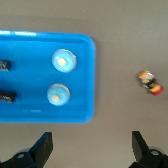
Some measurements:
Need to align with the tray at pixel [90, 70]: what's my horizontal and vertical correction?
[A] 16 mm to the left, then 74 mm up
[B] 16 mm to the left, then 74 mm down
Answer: A
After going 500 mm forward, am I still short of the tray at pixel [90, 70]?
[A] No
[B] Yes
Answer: A
